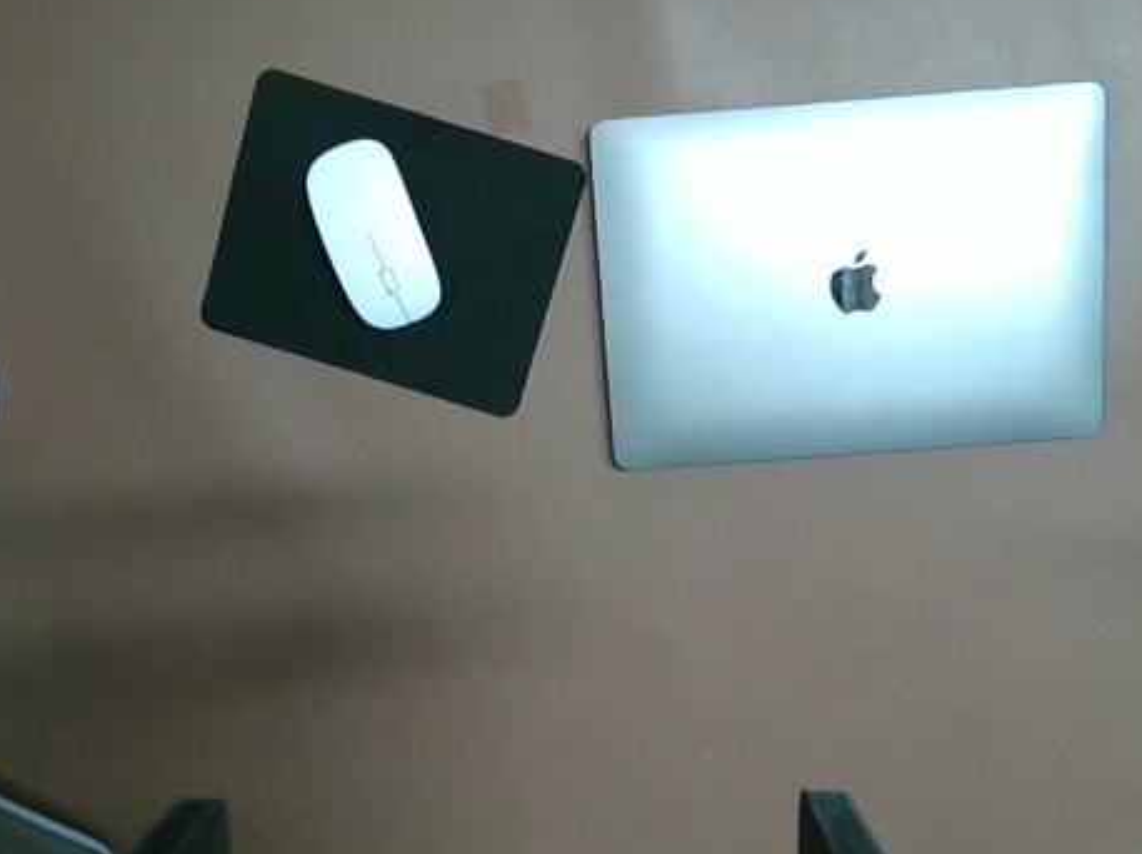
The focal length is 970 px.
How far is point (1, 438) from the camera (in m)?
0.621
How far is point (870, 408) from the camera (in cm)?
59.7
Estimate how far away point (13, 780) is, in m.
0.663
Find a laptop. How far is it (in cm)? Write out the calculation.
Location: (835, 278)
Edge pixels: (600, 295), (1104, 258)
Span in the image = sqrt((1104 - 600)^2 + (295 - 258)^2) = 505 px
True span: about 30.3 cm
Depth = focal length * true span / span in the image = 970 * 30.3 / 505 = 58.2 cm
